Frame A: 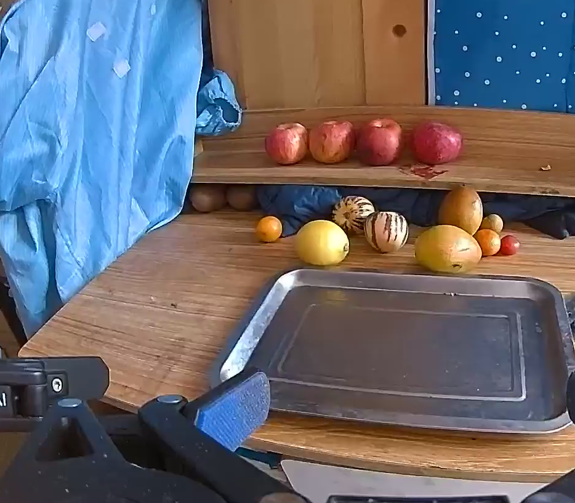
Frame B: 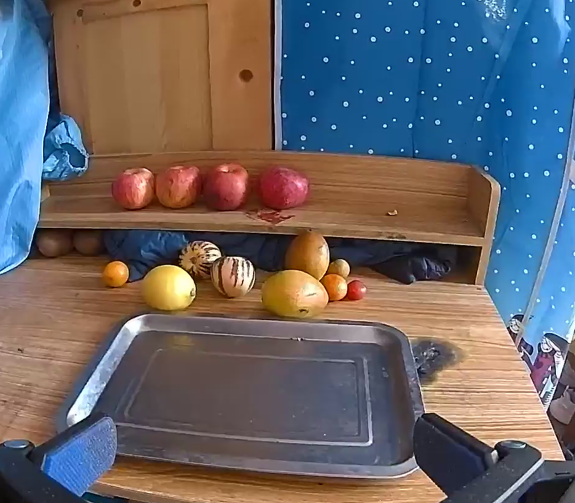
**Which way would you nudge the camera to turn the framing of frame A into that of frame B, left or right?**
Right.

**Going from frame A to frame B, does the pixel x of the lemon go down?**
Yes.

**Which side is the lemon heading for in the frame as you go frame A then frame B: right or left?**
Left.

